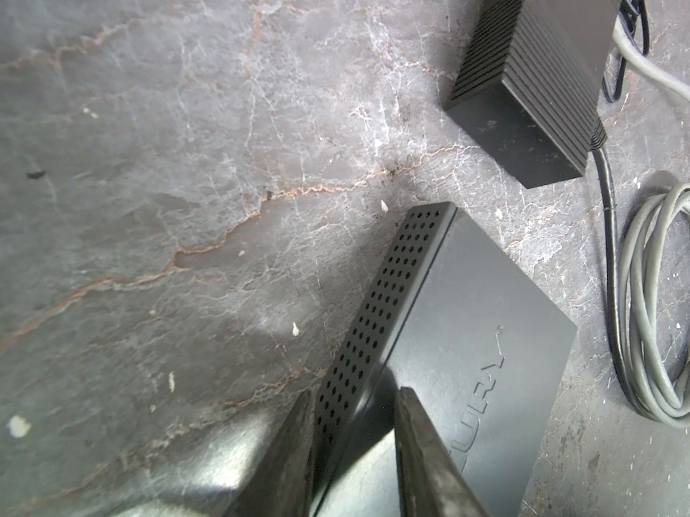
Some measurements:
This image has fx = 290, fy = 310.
Prompt: How far does the surface at (284,110) lie from the point of view of this shot?
Response: 4.0 inches

Prompt: The surface at (284,110) is how far from the surface at (183,366)?
Response: 3.4 inches

Prompt: I'm checking: the surface at (17,476) further than 1.3 inches from the camera?
Response: Yes

